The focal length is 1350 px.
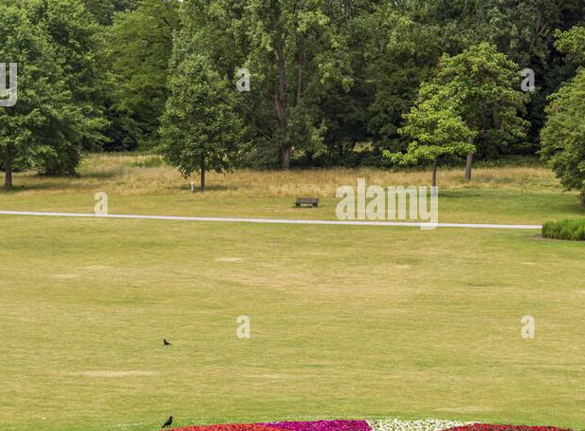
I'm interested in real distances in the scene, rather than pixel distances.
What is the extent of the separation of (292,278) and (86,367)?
22.9 meters

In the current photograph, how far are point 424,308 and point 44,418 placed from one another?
2229 centimetres

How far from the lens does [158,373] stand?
34.5 m

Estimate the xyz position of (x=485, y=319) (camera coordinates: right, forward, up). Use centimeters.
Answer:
(651, 4499, -350)

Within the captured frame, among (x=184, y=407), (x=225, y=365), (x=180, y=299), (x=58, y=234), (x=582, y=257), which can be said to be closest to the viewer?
(x=184, y=407)

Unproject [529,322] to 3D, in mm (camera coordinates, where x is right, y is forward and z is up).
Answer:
(7514, 42289, -3383)

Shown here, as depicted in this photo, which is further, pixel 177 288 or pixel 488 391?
pixel 177 288

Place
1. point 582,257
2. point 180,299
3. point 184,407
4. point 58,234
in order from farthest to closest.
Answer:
point 58,234
point 582,257
point 180,299
point 184,407

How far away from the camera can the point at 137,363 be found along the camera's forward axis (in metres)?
36.4

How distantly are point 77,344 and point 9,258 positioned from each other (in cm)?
2616

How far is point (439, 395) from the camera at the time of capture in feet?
101

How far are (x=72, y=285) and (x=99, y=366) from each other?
67.3 ft

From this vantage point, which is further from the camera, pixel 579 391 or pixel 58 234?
pixel 58 234

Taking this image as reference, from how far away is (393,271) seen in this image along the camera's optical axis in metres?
59.4

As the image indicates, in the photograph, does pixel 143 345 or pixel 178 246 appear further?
pixel 178 246

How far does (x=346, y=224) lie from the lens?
7661 centimetres

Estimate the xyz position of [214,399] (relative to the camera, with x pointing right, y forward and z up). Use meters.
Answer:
(-1.76, 30.59, -4.15)

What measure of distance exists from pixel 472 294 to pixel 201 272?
13428 mm

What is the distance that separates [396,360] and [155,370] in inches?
258

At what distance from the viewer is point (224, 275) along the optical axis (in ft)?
191

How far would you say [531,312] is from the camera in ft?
152

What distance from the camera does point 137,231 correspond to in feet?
243

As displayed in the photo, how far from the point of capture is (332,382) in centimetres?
3280
